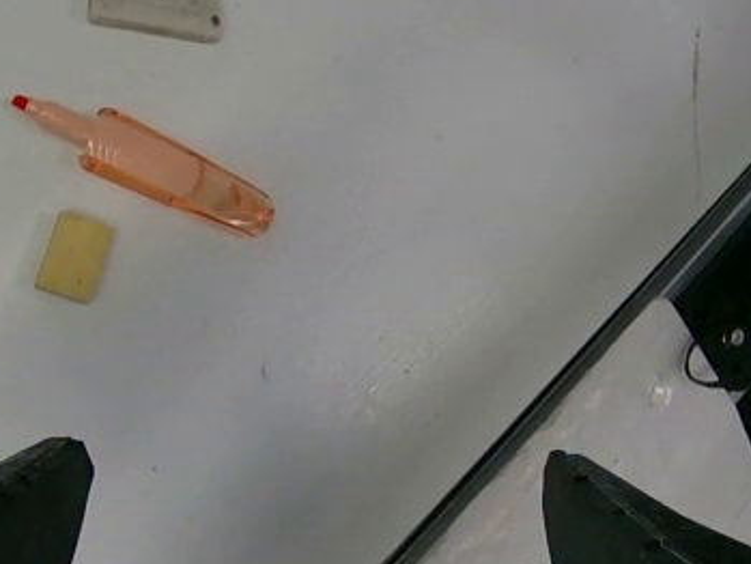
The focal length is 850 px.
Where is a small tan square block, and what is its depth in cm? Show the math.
Location: (78, 255)
Endpoints: (62, 295), (89, 216)
Span in the image = sqrt((89 - 62)**2 + (295 - 216)**2) = 83 px
Real span ~ 3.4 cm
Depth = focal length * real span / span in the image = 850 * 3.4 / 83 = 34.8 cm
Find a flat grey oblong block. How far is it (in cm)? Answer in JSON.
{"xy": [156, 3], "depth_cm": 34.8}
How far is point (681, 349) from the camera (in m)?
0.480
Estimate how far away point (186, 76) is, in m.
0.364
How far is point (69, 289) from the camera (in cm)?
33.5
